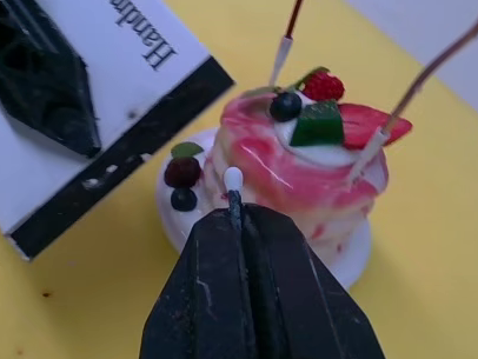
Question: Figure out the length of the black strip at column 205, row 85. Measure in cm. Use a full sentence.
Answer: The object referred to as the black strip at column 205, row 85 is roughly 8.4 centimeters long.

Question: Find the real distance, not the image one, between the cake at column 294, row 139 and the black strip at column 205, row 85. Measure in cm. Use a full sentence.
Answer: The black strip at column 205, row 85 lies at a distance from the cake at column 294, row 139 of about 7.8 centimeters.

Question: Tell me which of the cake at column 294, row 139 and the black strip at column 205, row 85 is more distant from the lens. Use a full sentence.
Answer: Of the cake at column 294, row 139 and the black strip at column 205, row 85, the more distant from the viewpoint is the cake.

